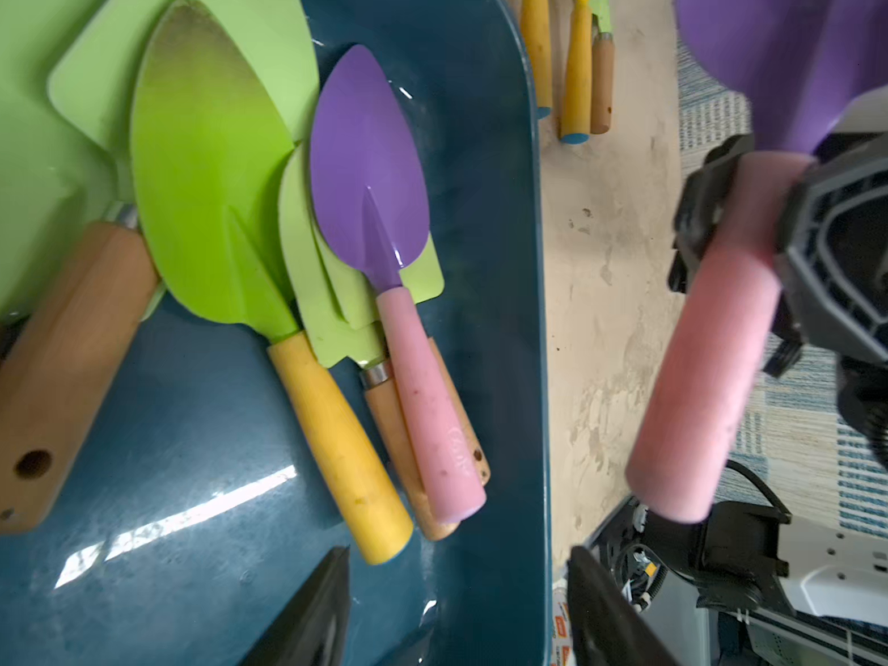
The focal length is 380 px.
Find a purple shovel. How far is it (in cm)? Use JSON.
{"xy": [370, 198], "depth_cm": 18.4}
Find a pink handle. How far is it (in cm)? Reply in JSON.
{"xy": [726, 321], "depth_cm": 10.4}
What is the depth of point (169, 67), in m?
0.116
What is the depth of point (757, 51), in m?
0.113
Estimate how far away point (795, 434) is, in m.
0.613
